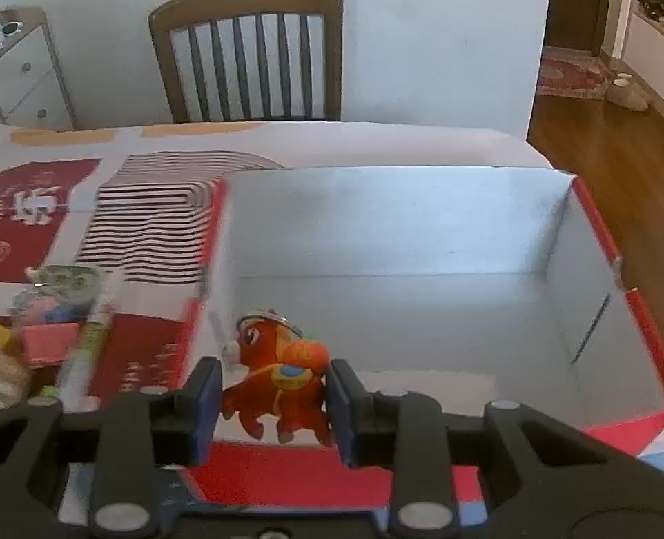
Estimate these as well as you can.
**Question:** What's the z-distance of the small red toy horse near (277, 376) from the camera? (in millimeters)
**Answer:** About 139 millimeters from the camera.

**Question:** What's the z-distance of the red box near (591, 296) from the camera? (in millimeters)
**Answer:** About 340 millimeters from the camera.

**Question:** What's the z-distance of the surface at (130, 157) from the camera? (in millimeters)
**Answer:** About 575 millimeters from the camera.

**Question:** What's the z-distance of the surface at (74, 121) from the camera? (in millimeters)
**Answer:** About 1277 millimeters from the camera.

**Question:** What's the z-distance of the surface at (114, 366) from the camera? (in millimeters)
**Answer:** About 366 millimeters from the camera.

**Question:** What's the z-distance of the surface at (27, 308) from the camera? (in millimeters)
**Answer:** About 381 millimeters from the camera.

